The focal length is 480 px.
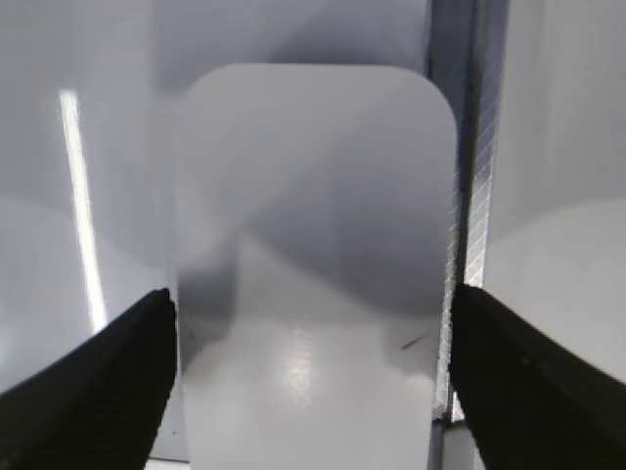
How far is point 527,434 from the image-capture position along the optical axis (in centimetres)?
8.1

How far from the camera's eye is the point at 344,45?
0.124 metres

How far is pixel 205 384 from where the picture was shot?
0.389ft

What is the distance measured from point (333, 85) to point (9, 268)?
0.408 ft

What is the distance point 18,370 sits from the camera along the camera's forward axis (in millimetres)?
168

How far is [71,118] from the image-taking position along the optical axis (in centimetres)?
14.0

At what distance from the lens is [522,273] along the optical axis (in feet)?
0.467

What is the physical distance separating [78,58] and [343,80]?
80 millimetres

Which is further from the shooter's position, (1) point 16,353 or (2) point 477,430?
(1) point 16,353

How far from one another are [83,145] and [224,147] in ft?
0.193

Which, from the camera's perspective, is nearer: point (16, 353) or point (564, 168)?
point (564, 168)

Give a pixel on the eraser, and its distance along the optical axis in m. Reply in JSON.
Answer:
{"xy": [319, 224], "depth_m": 0.106}

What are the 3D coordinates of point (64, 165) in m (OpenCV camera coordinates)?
(-0.075, -0.015, 0.144)

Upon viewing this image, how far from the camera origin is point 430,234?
10.3 cm

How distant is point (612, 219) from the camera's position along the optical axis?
13.4 cm

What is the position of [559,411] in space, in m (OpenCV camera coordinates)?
(0.037, 0.029, 0.072)

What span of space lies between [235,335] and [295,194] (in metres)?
0.037

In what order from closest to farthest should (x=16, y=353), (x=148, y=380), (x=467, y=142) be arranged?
(x=148, y=380), (x=467, y=142), (x=16, y=353)
